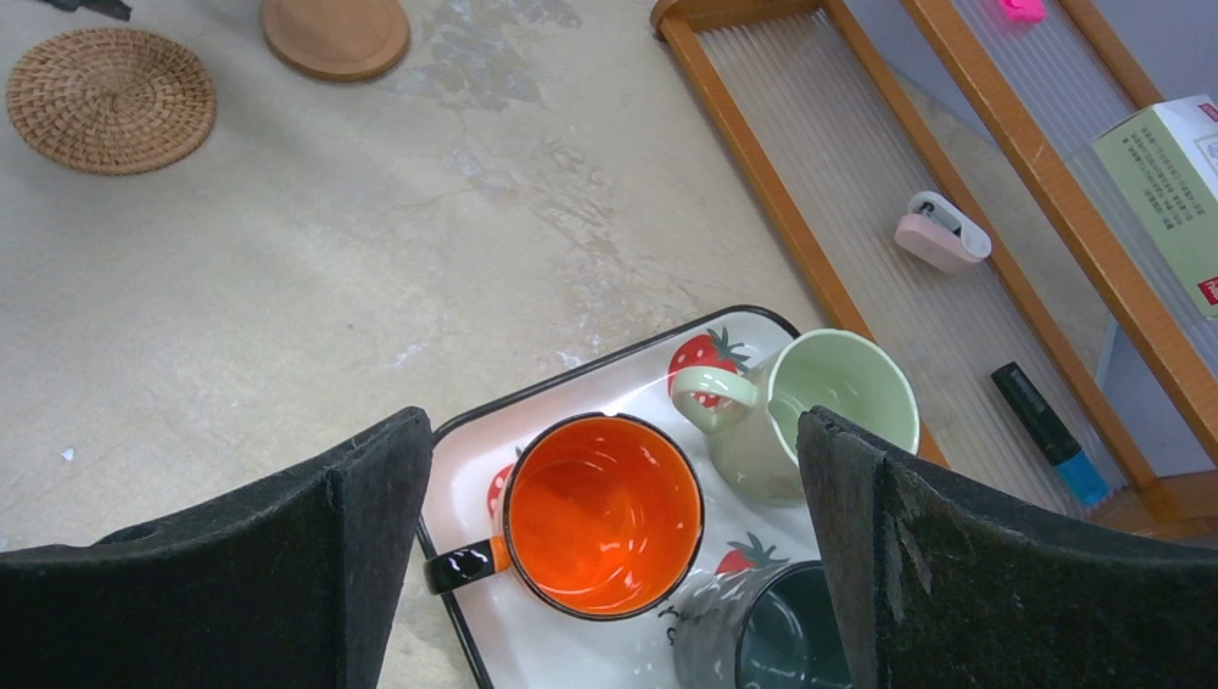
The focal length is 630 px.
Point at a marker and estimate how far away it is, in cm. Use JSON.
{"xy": [1046, 429], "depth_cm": 42.4}
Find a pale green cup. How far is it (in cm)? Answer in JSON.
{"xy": [830, 369], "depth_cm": 34.4}
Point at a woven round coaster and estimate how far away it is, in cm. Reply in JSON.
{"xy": [112, 94], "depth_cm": 35.0}
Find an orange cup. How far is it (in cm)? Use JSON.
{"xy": [598, 510], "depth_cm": 34.0}
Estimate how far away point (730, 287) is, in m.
0.430
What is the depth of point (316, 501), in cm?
9.4
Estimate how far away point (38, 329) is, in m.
0.306
